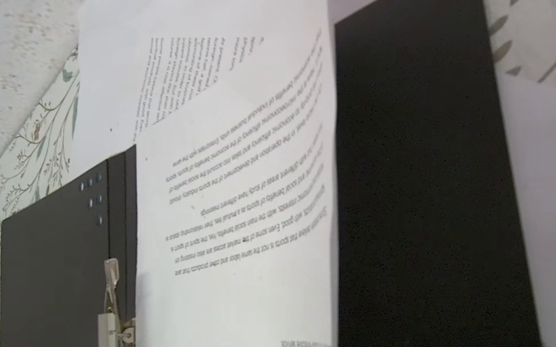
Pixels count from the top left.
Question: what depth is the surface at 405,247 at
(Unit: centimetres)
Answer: 12.6

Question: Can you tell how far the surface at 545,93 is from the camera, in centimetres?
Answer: 10.5

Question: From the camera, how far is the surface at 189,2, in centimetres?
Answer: 25.2

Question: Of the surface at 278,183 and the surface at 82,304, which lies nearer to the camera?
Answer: surface at 278,183

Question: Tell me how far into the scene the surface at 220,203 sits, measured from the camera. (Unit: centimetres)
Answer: 20.0

